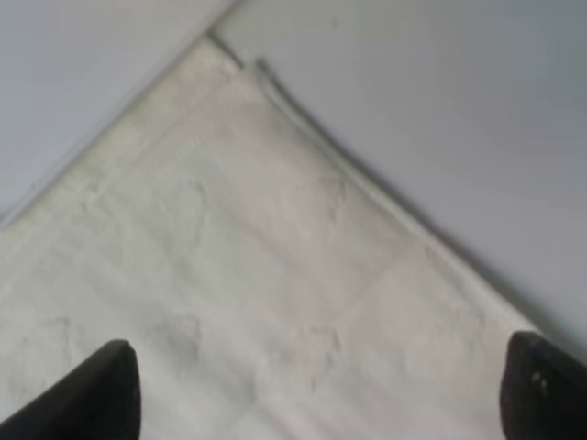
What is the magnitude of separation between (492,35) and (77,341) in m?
0.233

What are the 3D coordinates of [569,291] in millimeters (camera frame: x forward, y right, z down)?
(244, 118, 30)

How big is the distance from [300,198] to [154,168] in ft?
0.223

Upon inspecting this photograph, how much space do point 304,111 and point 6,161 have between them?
139 mm

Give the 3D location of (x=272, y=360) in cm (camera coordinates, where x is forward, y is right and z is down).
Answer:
(25.7, -1.2, 6.4)

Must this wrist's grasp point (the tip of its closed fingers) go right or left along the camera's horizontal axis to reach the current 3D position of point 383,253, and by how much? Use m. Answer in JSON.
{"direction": "right", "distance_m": 0.035}

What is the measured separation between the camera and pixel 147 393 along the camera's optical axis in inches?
10.36

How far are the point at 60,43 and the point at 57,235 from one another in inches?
3.43

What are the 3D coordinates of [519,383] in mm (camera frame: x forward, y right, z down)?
(113, 44, 32)

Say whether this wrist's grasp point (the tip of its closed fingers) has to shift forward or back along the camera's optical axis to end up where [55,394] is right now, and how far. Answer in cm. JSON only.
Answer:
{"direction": "back", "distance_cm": 2.8}

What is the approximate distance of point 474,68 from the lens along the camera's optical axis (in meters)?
0.242

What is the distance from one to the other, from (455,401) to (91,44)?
0.752 ft

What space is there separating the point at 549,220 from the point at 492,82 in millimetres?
65

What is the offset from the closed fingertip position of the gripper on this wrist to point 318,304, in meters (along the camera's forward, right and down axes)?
(0.130, 0.006, 0.007)

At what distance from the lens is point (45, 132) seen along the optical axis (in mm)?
257

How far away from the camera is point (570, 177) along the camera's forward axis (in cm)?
24.1

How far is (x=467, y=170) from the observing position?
0.244 metres

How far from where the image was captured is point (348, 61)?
24.5 centimetres

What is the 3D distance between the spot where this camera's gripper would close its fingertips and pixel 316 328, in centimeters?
13.2

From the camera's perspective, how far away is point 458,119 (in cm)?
24.3

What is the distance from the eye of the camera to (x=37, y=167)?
25.8cm

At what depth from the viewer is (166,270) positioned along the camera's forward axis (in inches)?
10.16
